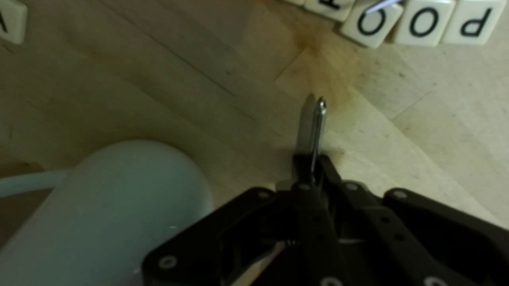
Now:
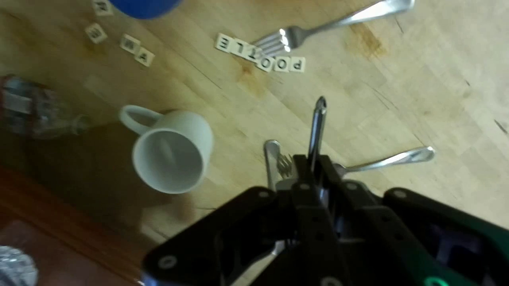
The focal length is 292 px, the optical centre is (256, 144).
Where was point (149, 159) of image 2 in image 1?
out of view
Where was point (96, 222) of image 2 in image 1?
out of view
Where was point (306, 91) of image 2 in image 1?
[470, 98]
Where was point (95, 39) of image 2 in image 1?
out of view
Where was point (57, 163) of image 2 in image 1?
out of view
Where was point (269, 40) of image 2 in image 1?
out of view
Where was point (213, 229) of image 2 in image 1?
on the gripper
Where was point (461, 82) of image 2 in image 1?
out of view
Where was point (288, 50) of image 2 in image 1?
out of view
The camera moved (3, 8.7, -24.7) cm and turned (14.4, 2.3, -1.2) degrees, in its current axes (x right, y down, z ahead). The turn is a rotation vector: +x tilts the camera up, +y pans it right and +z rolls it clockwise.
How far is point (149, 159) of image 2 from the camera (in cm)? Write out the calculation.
Same point in image 1: out of view, so can't triangulate
Depth: about 35.2 cm
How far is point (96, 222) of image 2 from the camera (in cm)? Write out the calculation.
Same point in image 1: out of view, so can't triangulate
Depth: about 33.2 cm
